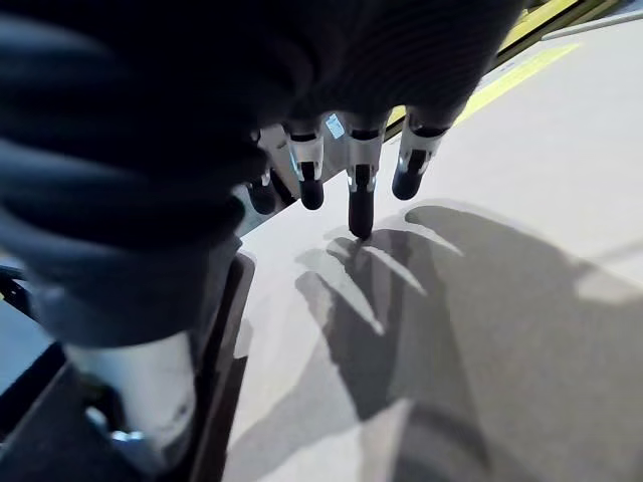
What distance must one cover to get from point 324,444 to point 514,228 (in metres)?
0.09

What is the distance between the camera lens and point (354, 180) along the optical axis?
0.452 ft

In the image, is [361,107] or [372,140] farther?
[372,140]

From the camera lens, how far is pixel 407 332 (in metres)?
0.10

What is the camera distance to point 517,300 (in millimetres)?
86

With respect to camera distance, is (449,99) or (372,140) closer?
(449,99)

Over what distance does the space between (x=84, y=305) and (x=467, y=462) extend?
78 millimetres

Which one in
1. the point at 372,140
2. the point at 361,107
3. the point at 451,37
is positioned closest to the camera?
the point at 451,37

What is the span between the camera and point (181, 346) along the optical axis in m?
0.07

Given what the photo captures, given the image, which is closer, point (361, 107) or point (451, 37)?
point (451, 37)

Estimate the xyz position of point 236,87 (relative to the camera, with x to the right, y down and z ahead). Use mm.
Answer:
(-11, -28, 52)

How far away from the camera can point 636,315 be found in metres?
0.07

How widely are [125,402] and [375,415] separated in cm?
5.9

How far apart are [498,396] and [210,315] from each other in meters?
0.07

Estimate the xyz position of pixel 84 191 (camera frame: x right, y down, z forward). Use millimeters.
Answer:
(-33, -10, 48)

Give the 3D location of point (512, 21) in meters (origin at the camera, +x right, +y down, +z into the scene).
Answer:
(0.043, -0.048, 0.065)

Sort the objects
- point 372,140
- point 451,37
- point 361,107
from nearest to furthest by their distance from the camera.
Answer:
point 451,37
point 361,107
point 372,140

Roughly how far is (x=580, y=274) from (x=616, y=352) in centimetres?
2.4

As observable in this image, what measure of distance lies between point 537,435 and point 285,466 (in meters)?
0.06

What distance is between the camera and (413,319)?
0.10 meters

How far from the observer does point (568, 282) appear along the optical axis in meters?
0.08

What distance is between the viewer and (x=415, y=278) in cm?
11.5

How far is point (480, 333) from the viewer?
0.08 metres
